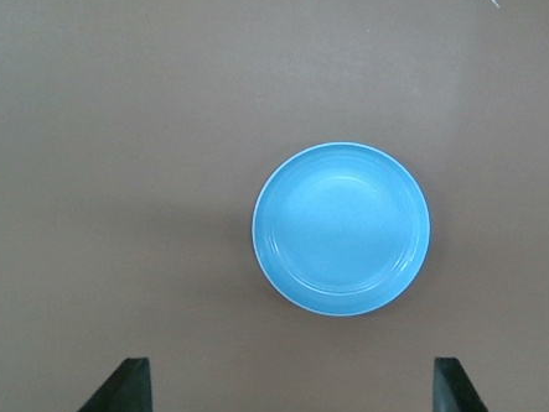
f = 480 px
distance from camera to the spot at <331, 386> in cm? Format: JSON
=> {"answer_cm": 58.7}
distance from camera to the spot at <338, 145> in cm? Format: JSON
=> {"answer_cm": 51.8}
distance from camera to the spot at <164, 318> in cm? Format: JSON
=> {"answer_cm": 59.4}
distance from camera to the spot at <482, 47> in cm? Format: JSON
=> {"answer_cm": 50.9}
